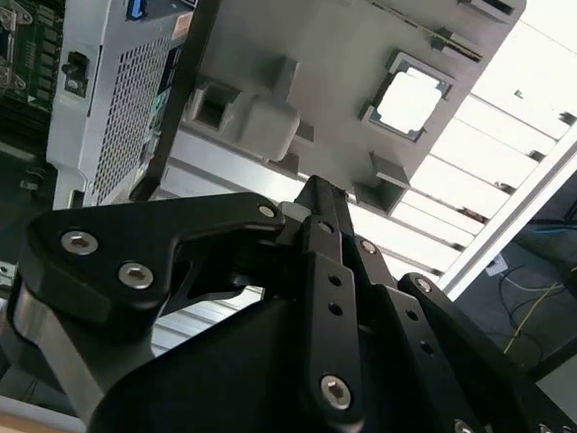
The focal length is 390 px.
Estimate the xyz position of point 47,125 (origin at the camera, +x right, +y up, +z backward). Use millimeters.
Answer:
(-216, 82, -352)

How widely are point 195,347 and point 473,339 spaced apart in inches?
2.83

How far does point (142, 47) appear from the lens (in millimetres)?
225

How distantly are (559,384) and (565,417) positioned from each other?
2.047 metres

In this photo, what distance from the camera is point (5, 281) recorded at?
25.2cm

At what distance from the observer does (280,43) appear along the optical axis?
0.319 metres

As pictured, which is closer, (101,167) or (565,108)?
(101,167)

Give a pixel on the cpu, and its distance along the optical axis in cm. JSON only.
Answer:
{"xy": [412, 101], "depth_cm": 32.1}

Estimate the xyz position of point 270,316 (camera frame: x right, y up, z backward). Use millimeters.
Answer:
(-4, -21, -83)

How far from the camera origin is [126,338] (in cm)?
7.0

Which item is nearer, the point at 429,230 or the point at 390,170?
the point at 390,170

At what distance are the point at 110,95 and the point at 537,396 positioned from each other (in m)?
0.220

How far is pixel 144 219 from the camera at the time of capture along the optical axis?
8.7cm

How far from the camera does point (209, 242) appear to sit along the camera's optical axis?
9.6 centimetres

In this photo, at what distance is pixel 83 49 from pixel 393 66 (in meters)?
0.227

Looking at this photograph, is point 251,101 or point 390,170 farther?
point 390,170

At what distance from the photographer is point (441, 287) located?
45.0 cm

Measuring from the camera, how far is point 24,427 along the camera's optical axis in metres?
1.201
